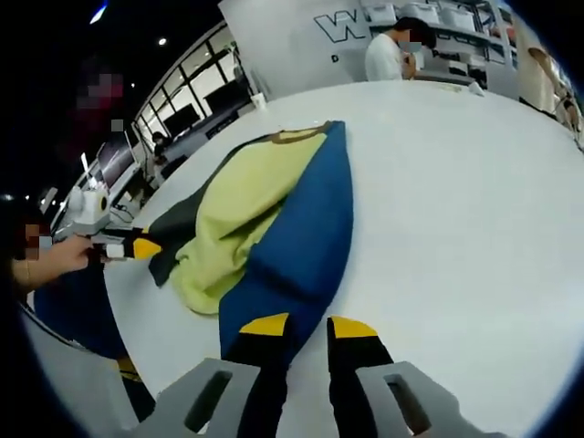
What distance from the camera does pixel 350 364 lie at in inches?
2.23

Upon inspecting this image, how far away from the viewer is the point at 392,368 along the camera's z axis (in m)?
0.05

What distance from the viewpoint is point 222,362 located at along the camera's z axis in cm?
5.4

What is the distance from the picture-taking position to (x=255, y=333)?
0.08 meters
